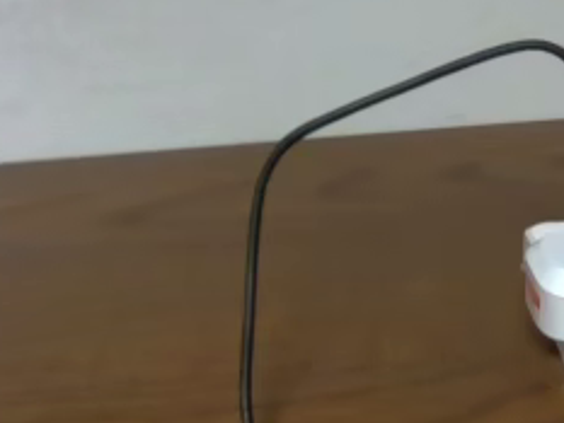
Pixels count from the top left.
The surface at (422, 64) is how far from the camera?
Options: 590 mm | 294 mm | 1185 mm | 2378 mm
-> 590 mm
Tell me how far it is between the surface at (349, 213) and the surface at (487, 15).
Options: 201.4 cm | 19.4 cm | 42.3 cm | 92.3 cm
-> 19.4 cm
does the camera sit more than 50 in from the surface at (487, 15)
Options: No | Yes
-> No
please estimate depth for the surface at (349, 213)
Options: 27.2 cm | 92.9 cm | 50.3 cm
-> 50.3 cm
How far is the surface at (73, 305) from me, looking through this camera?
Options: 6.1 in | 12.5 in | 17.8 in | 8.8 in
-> 17.8 in
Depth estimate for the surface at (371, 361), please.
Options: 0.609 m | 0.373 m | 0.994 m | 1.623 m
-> 0.373 m
